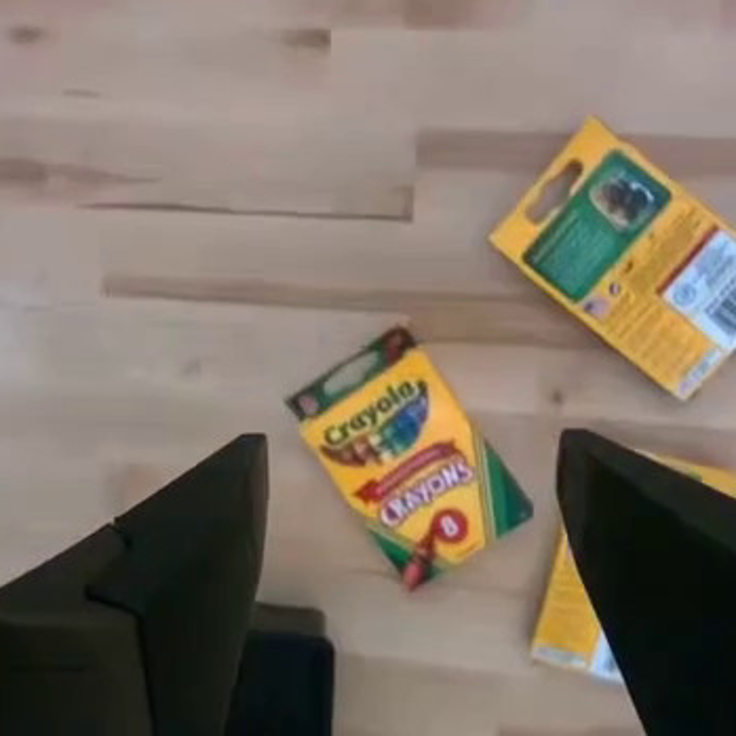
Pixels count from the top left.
Q: Work out how far the crayon box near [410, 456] is from the camera's viewpoint. Give it in inches. Just the number.
A: 13.0
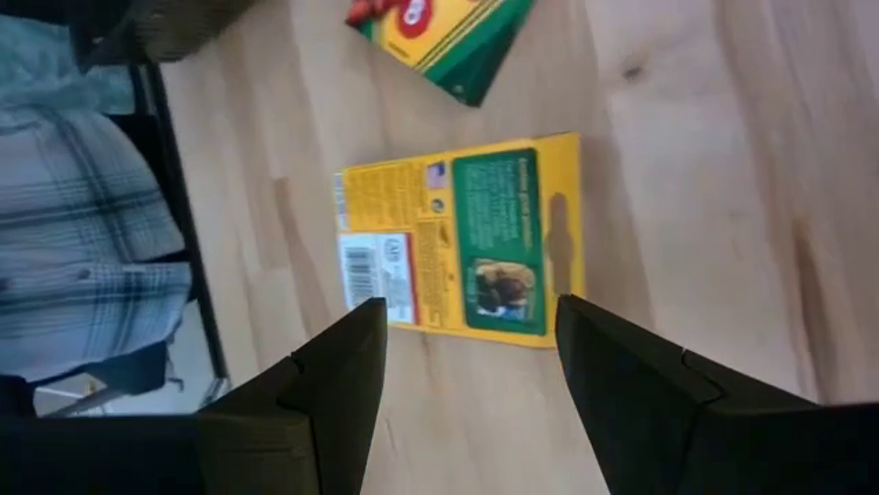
Q: Work out how far the flat yellow-and-green crayon box near [460, 239] is from the camera's viewpoint. Give it in inches. Just the number.
A: 6.5
